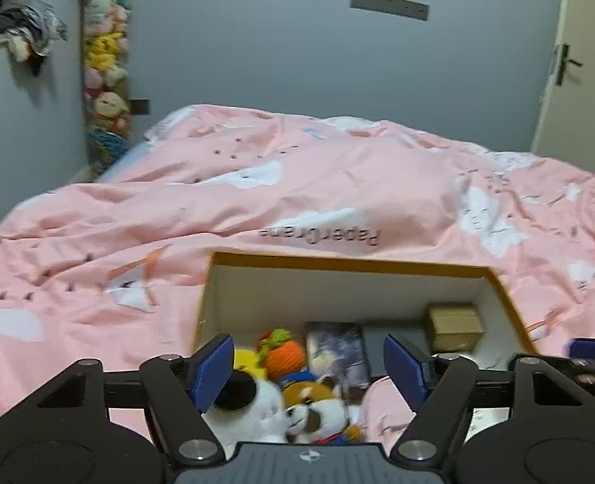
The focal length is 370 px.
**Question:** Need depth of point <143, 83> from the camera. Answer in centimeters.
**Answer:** About 185 cm

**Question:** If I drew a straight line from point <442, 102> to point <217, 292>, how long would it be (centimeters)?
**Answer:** About 196 cm

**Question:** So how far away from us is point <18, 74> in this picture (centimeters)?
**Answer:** About 114 cm

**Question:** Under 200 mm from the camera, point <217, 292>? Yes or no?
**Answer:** No

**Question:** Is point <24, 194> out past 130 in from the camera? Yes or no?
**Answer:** No

